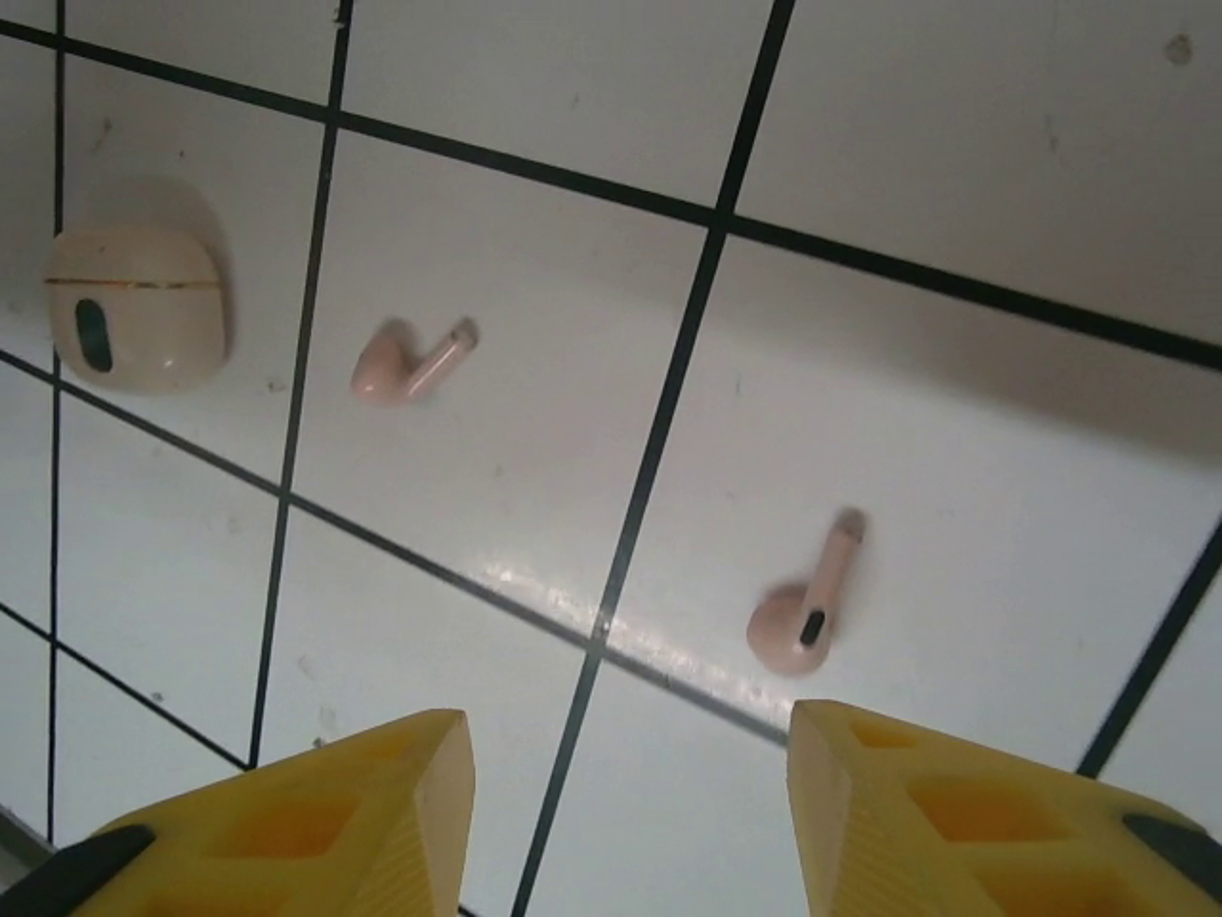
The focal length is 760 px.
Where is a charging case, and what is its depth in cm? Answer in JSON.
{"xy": [138, 310], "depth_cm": 18.7}
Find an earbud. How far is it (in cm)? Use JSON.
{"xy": [791, 621], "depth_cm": 15.1}
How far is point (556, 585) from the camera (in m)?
0.180
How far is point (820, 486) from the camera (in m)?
0.150
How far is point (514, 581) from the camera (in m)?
0.185
